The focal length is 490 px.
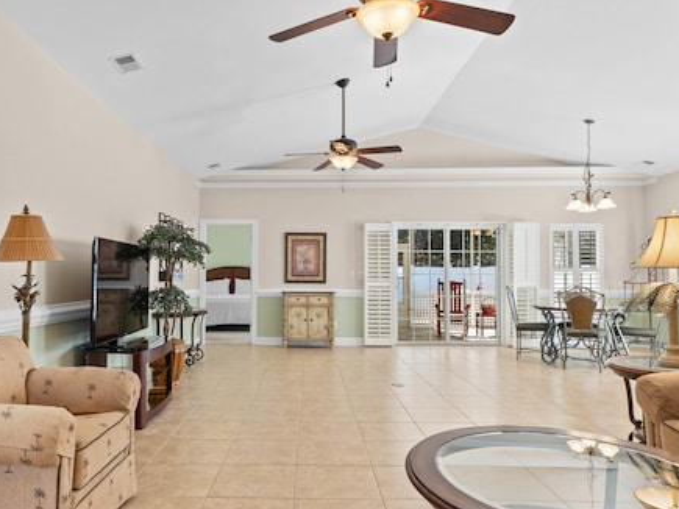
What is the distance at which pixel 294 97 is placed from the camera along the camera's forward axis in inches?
207

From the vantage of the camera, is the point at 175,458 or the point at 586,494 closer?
the point at 586,494

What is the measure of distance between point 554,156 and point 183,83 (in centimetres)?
625

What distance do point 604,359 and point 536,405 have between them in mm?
2843

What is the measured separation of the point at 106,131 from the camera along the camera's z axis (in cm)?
413

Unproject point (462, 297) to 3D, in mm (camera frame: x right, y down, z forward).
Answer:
(1996, 708, 8255)

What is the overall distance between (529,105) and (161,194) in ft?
15.5

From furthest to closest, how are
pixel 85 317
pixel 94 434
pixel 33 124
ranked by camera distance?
1. pixel 85 317
2. pixel 33 124
3. pixel 94 434

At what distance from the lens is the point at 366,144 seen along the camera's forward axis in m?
8.26

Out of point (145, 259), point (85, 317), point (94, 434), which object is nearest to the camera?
point (94, 434)

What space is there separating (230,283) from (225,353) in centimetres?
321

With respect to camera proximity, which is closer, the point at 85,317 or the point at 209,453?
the point at 209,453

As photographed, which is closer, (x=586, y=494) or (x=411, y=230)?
(x=586, y=494)

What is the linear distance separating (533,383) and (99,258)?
181 inches

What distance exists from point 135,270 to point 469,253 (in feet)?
18.4

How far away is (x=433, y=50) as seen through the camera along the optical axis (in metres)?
4.91

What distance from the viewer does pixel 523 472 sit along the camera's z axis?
1922mm

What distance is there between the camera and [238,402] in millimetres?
4417

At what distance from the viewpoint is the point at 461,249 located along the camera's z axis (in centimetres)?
821

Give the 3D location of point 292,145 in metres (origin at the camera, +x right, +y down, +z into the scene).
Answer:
(-0.72, -1.62, 7.23)

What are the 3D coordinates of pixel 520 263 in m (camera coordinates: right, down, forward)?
(2.80, 0.14, 7.95)

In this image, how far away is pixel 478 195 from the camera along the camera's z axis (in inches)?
323

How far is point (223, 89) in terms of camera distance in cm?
446
